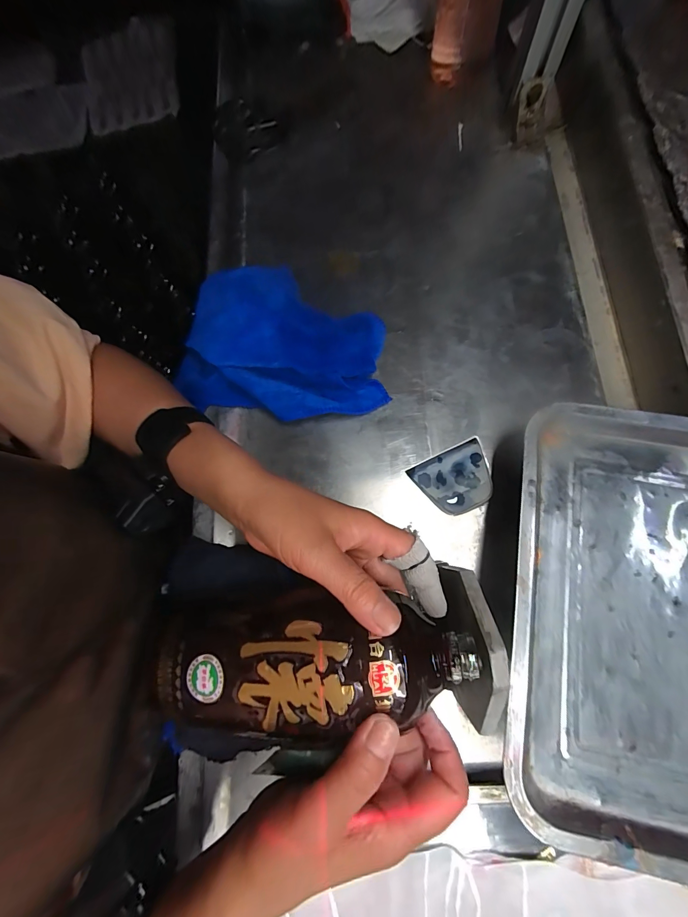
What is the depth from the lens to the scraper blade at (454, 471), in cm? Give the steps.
Edge pixels: (408, 476), (480, 441)
True size across the view ≈ 7.9 cm
Size in pixels = √((480 − 408)² + (476 − 441)²) = 80 px
Focal length ≈ 350 px
Depth = focal length × true size / size in pixels = 350 × 7.9 / 80 = 34.6 cm
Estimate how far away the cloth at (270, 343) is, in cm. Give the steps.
Edge pixels: (186, 340), (385, 340)
True size across the view ≈ 20.5 cm
Size in pixels = 385 − 186 = 199 px
Depth = focal length × true size / size in pixels = 350 × 20.5 / 199 = 36.1 cm
